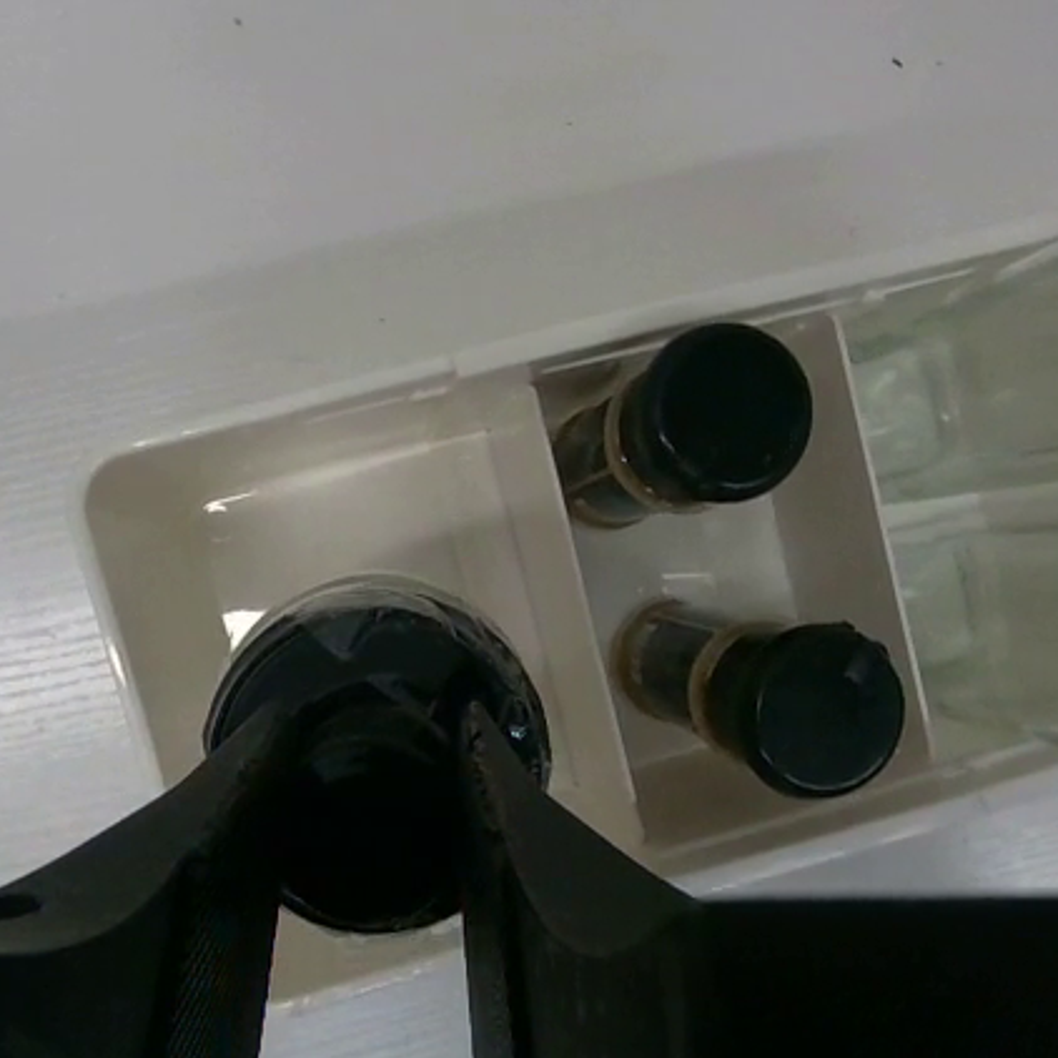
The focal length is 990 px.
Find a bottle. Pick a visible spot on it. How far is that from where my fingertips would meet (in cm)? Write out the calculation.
Where the fingertips would meet: at (370, 716), depth ≈ 14.9 cm
Bottle: at (708, 427), depth ≈ 22.0 cm
Ahead = object depth - fingertip depth = 22.0 - 14.9 = 7.1 cm
Right of the fingertips ≈ 7.3 cm
Down from the fingertips ≈ -5.7 cm
Total distance = √(ahead² + right² + down²) = √(7.1² + 7.3² + (-5.7)²) = 11.7 cm
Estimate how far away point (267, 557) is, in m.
0.319
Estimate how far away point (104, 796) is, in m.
0.322
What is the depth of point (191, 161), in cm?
31.5
